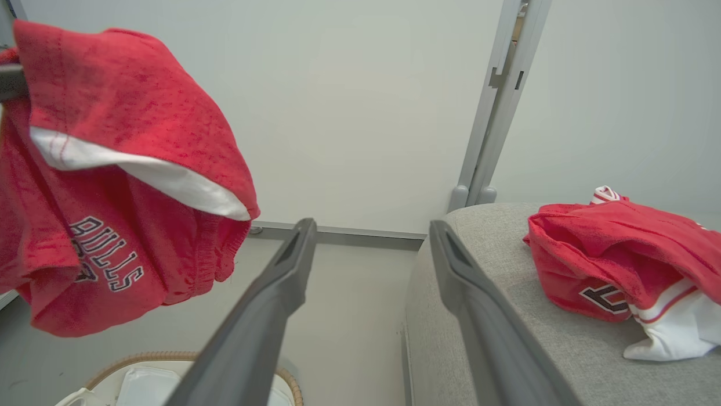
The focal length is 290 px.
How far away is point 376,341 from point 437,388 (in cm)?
34.8

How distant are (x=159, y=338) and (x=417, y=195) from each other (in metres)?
0.692

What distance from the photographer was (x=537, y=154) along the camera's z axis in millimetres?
668

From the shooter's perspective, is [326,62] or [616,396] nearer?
[616,396]

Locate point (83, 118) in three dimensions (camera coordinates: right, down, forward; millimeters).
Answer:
(-143, -43, 144)

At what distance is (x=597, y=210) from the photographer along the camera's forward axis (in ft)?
0.751

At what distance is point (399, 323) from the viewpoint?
2.147 ft

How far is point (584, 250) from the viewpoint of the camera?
0.216m

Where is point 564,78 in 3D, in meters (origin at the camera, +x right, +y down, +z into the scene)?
(0.417, -0.255, 0.586)

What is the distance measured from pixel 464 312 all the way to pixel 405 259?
79.9cm

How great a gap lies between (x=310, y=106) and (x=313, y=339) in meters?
0.523

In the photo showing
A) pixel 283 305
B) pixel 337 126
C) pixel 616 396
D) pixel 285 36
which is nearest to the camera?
pixel 283 305

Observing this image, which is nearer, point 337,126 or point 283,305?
point 283,305

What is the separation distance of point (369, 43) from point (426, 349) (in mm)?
565

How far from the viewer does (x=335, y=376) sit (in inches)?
21.35

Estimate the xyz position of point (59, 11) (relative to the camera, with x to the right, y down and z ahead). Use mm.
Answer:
(-644, -410, 592)

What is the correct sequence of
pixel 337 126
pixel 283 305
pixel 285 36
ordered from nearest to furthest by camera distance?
pixel 283 305
pixel 285 36
pixel 337 126

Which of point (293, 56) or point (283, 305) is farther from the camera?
point (293, 56)

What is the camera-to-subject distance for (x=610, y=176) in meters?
0.676

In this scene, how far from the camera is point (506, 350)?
58 mm

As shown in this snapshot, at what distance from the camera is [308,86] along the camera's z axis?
2.108 ft

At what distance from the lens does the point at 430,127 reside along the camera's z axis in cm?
66.2

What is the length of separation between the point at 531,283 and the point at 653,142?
2.103ft
